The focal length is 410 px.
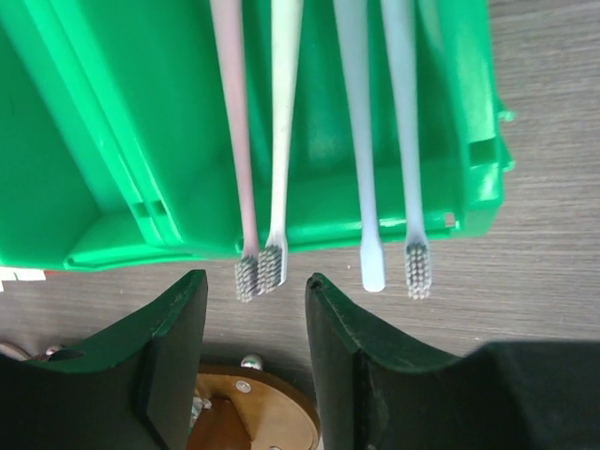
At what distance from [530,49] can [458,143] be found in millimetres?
81

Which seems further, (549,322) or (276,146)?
(549,322)

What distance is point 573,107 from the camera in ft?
0.57

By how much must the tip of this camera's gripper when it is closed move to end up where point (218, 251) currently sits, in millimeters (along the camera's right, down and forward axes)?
(-19, -8, 29)

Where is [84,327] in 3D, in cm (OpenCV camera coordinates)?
(-19.6, 9.3, 34.9)

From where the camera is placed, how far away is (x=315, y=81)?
0.625ft

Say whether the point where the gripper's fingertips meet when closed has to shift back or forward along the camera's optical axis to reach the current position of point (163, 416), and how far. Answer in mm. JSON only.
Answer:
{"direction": "back", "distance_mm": 69}

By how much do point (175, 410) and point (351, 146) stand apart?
147 mm

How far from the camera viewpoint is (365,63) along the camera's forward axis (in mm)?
152

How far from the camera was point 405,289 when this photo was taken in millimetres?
240

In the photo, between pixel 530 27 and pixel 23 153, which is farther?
pixel 23 153

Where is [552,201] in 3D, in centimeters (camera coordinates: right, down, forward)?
(11.4, -1.1, 19.5)

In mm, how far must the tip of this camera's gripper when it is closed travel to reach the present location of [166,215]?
42

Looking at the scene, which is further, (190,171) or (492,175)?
(190,171)

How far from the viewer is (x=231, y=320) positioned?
291 millimetres

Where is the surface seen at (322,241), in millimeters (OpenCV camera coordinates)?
(9, 7, 183)

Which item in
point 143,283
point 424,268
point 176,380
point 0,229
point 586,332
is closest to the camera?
point 176,380

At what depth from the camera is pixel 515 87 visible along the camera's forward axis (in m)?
0.17

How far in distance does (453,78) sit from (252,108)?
11.5 centimetres

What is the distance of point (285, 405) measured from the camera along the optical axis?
11.10 inches

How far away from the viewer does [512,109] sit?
0.18m

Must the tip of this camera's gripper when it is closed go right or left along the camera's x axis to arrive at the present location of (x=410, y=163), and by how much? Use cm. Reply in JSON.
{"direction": "right", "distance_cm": 5.9}

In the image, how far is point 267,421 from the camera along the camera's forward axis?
0.977 ft

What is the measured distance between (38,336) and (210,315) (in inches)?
8.52

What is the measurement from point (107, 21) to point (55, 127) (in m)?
0.14

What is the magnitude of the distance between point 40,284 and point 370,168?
12.46 inches

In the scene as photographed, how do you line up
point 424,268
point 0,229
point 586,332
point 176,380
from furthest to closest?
1. point 586,332
2. point 0,229
3. point 424,268
4. point 176,380
